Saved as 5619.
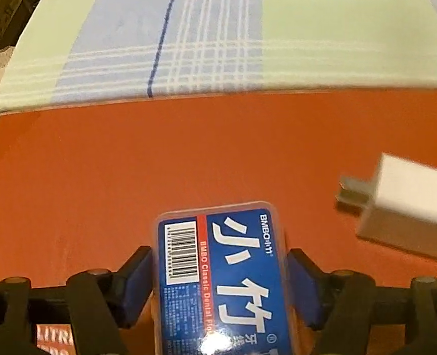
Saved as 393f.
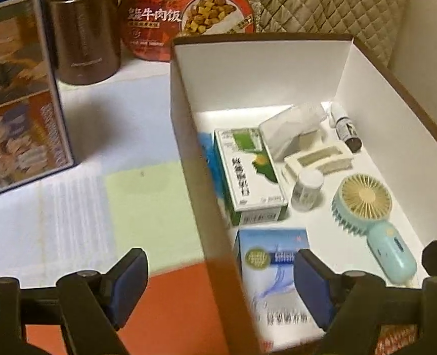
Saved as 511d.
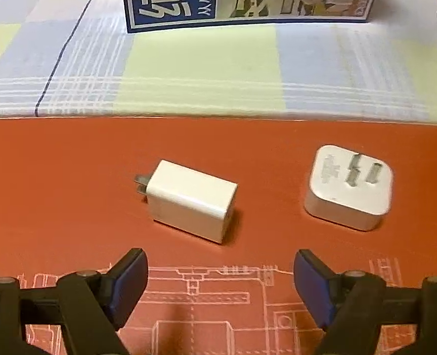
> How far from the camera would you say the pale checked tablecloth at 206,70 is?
approx. 33.8 cm
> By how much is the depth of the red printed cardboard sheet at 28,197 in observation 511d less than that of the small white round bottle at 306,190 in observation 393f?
11.2 cm
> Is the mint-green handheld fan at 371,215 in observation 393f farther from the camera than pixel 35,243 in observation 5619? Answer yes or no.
yes
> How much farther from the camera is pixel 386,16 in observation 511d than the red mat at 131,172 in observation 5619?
20.3 cm
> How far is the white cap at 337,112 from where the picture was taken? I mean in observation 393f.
approx. 48.9 cm
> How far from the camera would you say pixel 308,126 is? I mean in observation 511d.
approx. 30.9 cm
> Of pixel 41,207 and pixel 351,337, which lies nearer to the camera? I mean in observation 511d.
pixel 351,337
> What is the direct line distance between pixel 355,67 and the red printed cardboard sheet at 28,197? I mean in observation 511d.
approx. 32.2 cm
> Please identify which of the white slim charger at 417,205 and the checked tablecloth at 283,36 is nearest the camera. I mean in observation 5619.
the white slim charger
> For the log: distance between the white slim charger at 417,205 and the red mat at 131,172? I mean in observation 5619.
approx. 14.9 cm
